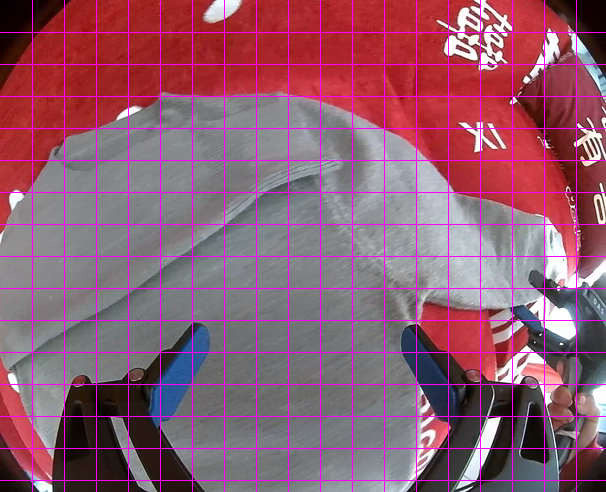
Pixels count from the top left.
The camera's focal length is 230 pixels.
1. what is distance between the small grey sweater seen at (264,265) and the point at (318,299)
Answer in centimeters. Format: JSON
{"result_cm": 3.6}
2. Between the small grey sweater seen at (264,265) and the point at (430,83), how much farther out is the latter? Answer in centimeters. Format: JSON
{"result_cm": 5.5}
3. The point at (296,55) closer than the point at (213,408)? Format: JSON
{"result": false}
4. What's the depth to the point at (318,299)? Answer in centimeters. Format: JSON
{"result_cm": 12.9}
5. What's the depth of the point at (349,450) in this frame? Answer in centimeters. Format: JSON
{"result_cm": 10.7}
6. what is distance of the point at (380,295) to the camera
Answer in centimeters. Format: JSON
{"result_cm": 13.7}
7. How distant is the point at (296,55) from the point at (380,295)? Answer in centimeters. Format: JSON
{"result_cm": 19.0}
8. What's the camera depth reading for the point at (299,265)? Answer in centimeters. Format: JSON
{"result_cm": 13.2}
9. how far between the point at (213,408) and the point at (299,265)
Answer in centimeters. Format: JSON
{"result_cm": 9.8}
